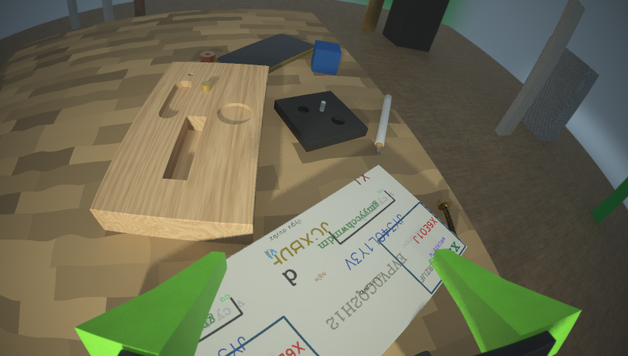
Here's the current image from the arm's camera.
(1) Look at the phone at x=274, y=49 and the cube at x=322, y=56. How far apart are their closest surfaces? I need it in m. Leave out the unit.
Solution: 0.016
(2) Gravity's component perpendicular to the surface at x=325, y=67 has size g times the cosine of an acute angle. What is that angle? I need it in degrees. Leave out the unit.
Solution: 90
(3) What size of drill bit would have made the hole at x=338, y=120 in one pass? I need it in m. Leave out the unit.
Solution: 0.016
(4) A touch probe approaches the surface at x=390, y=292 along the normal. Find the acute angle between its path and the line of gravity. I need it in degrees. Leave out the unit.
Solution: 0
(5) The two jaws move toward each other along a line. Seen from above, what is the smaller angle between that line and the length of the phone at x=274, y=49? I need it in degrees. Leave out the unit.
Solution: 58
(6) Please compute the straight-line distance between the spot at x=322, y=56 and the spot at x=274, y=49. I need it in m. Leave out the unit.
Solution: 0.083
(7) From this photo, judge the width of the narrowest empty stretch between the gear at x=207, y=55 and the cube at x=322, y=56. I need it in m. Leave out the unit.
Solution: 0.139
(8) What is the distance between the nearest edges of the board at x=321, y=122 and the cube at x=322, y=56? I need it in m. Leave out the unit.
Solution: 0.066
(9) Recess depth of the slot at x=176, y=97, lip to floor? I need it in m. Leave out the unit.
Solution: 0.008
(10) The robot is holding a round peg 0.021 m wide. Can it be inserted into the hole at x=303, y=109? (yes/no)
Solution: No
